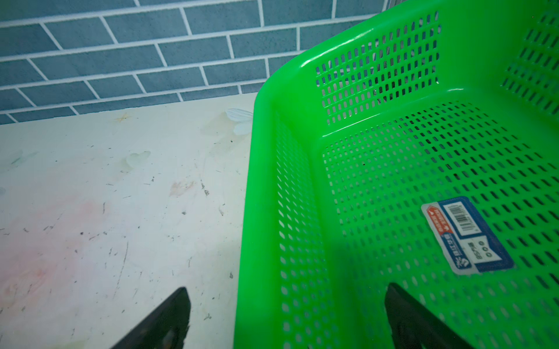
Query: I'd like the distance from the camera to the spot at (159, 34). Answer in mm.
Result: 324 millimeters
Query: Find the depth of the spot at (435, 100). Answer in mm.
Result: 223 millimeters
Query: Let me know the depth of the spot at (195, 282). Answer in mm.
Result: 174 millimeters
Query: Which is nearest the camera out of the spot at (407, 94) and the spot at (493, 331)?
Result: the spot at (493, 331)
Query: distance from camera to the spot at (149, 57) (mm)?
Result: 347 millimeters
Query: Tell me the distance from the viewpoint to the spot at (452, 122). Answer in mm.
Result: 203 millimeters
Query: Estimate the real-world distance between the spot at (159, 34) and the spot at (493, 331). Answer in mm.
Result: 492 millimeters
